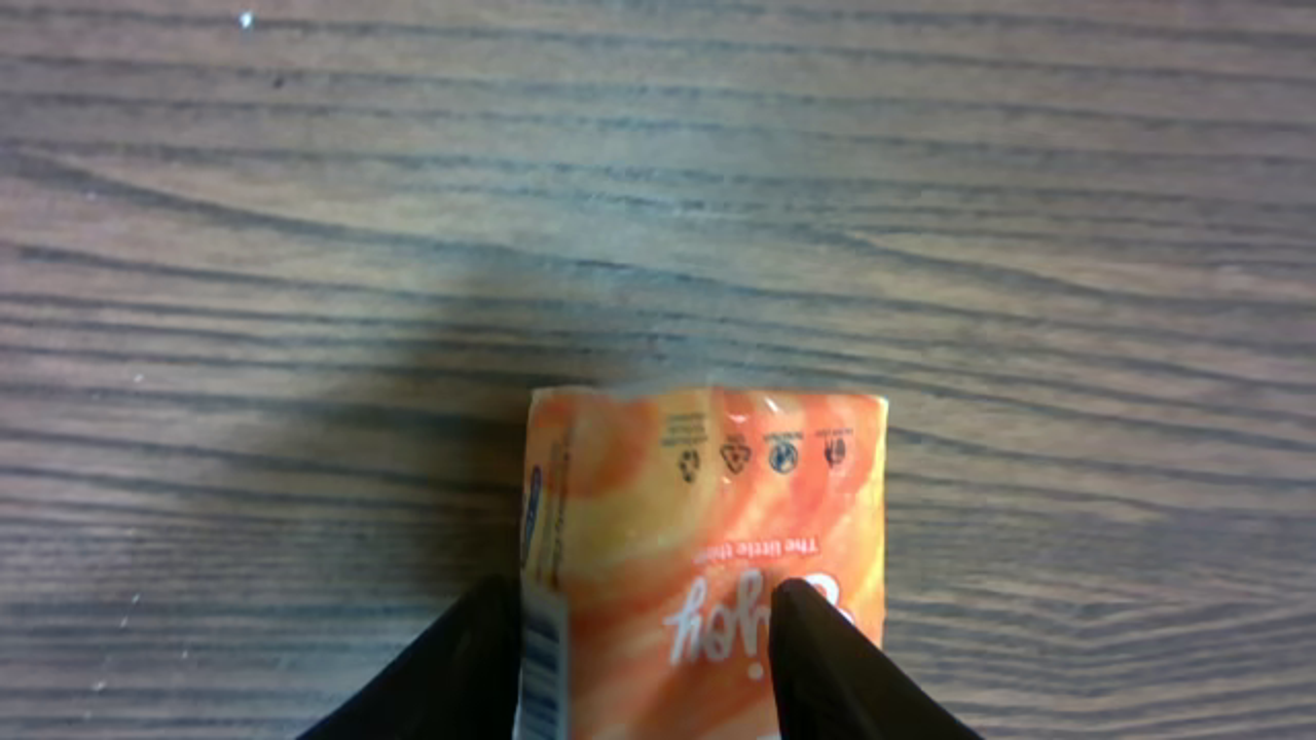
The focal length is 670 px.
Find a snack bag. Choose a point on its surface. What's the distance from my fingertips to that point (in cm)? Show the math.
Where the fingertips would meet: pixel (651, 612), depth ≈ 9.5 cm
Snack bag: pixel (706, 486), depth ≈ 8.7 cm
Forward = object depth - fingertip depth = 8.7 - 9.5 = -0.8 cm
Right of the fingertips ≈ 0.7 cm
Down from the fingertips ≈ -1.9 cm
Distance = √(forward² + right² + down²) = √((-0.8)² + 0.7² + (-1.9)²) = 2.2 cm
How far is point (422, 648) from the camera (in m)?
0.070
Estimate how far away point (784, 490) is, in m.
0.092
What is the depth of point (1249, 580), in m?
0.144
